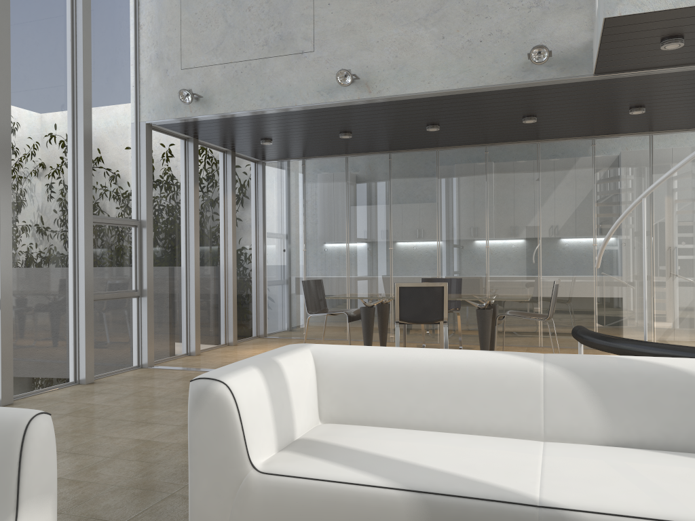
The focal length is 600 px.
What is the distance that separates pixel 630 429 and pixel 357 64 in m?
4.35

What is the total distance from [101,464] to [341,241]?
5.71m

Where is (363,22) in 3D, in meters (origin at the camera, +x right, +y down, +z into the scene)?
(0.15, -2.27, 5.76)

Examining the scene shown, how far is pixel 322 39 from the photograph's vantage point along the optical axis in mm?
5892

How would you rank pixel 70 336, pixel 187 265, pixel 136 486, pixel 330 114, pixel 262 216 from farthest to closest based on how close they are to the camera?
pixel 262 216 > pixel 187 265 > pixel 330 114 > pixel 70 336 > pixel 136 486

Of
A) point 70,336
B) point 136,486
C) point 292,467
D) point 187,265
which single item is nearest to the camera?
point 292,467

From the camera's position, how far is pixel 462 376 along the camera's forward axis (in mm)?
2673

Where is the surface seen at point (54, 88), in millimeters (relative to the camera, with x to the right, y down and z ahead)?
(-2696, -1584, 5541)

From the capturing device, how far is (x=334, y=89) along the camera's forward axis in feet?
19.2

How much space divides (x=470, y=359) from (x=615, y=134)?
593 cm

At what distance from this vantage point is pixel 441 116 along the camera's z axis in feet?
21.2

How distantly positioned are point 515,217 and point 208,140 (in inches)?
162

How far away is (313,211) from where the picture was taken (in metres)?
8.89

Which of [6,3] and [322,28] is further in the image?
[322,28]

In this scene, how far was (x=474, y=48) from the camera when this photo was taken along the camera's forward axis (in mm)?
5410

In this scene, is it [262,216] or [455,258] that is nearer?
[455,258]

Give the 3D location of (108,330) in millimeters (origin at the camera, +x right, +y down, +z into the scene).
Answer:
(-2447, 714, 6174)

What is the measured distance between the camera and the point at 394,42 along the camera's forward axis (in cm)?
565

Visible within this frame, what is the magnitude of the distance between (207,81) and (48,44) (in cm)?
151

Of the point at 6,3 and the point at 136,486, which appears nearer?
the point at 136,486

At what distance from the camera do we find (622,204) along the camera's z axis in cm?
752

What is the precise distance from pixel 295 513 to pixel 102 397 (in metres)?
3.54

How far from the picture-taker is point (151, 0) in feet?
21.5
